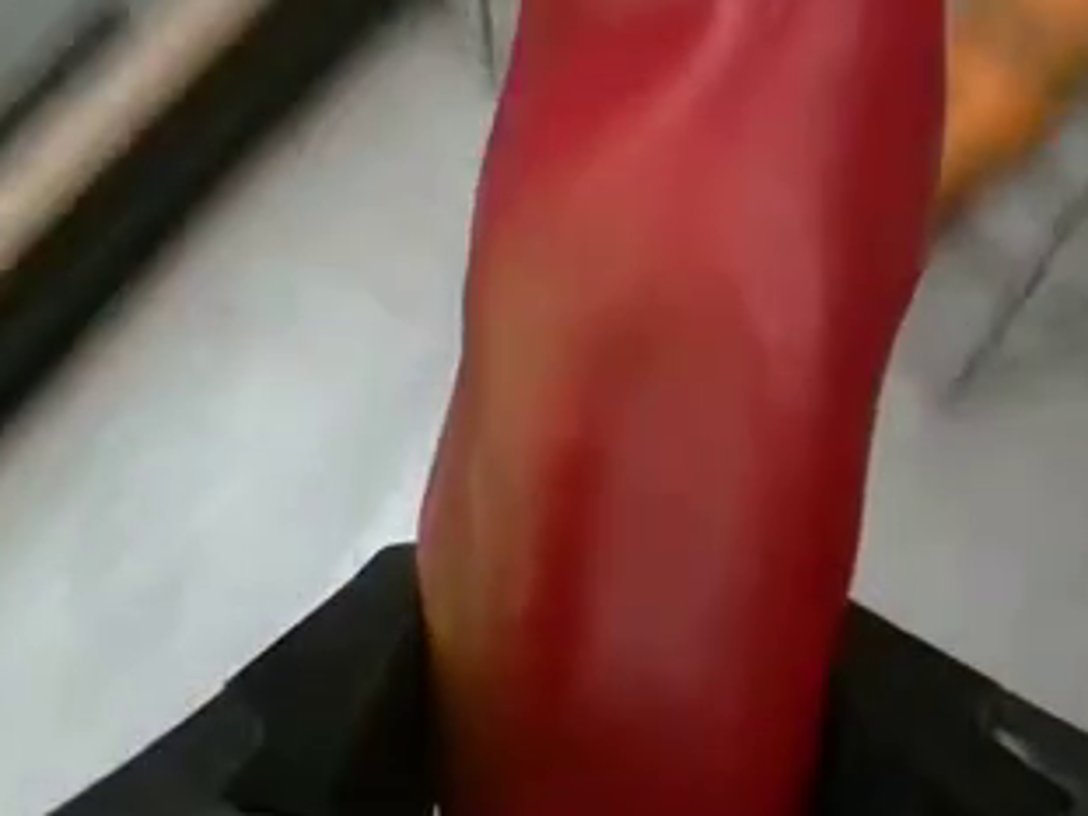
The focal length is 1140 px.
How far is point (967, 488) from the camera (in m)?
0.242
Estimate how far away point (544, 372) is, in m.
0.077
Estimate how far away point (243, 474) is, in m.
0.238
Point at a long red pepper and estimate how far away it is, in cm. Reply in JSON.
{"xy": [676, 365], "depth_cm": 7.4}
